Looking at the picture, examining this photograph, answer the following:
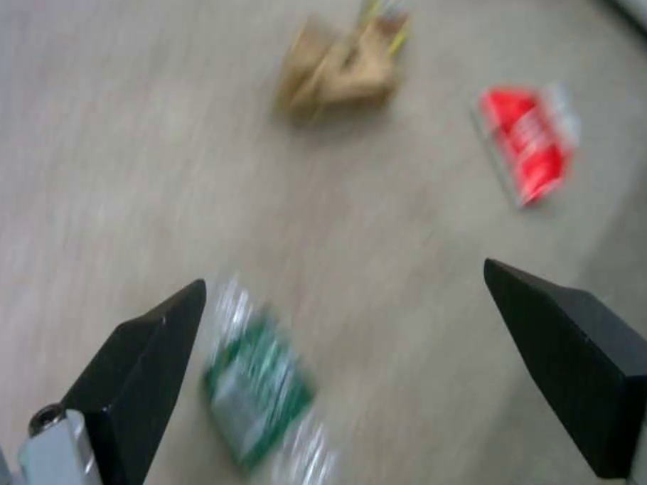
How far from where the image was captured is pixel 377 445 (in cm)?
30.3

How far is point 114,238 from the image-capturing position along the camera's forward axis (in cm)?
31.2

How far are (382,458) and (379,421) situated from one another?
2.3cm

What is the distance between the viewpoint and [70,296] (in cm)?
27.4

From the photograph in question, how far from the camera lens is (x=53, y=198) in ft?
1.015

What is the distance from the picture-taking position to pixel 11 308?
256mm

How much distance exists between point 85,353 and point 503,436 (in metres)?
0.379

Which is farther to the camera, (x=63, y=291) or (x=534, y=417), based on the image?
(x=534, y=417)

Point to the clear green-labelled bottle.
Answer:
[258, 386]

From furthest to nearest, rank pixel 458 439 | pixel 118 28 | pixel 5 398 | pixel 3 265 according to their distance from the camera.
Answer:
pixel 118 28, pixel 458 439, pixel 3 265, pixel 5 398

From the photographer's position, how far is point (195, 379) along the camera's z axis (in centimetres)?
27.7

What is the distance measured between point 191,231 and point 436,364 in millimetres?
263

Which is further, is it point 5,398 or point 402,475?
point 402,475

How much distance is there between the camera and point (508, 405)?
365mm

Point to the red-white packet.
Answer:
(529, 140)

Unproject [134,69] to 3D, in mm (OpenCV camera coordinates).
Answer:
(-211, -145, 383)

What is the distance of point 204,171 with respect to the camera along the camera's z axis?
355mm

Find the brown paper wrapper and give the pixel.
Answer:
(340, 73)

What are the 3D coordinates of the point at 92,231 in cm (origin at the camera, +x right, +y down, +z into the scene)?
(-20.7, -0.7, 30.7)

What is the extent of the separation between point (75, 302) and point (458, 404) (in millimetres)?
351
